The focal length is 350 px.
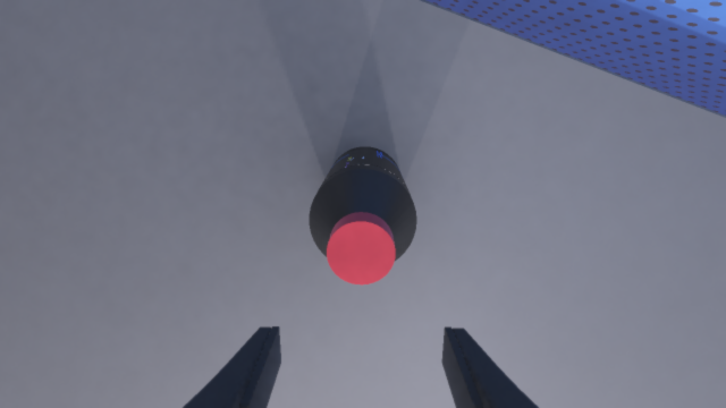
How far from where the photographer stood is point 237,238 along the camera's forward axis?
299 mm

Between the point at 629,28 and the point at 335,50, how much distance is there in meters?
0.285

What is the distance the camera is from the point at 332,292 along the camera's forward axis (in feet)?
1.025

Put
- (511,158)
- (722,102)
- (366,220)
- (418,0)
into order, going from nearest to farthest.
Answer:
1. (366,220)
2. (418,0)
3. (511,158)
4. (722,102)

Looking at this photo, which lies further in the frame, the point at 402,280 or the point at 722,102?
the point at 722,102

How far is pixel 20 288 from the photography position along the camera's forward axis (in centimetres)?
31.7

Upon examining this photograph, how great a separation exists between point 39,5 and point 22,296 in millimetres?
250

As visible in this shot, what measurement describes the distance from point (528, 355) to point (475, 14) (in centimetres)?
39.3

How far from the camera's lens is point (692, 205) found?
284mm

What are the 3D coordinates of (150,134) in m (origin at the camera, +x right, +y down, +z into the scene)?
(-0.167, -0.055, 0.276)

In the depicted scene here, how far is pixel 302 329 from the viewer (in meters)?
0.324

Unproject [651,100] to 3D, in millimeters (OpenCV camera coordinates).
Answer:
(216, -78, 262)

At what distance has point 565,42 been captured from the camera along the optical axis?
42.3 centimetres

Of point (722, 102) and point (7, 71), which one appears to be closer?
point (7, 71)

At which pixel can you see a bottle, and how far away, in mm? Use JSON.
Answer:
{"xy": [363, 202], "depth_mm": 168}

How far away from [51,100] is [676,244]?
20.31 inches

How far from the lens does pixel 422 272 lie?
0.305 metres

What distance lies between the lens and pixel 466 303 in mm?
313
